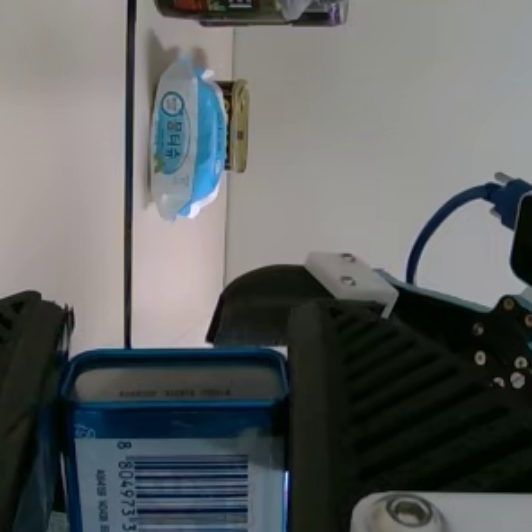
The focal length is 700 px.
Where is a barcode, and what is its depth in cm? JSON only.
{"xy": [193, 496], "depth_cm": 11.3}
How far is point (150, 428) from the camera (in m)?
0.109
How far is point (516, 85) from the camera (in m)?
0.782
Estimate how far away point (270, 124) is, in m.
0.869
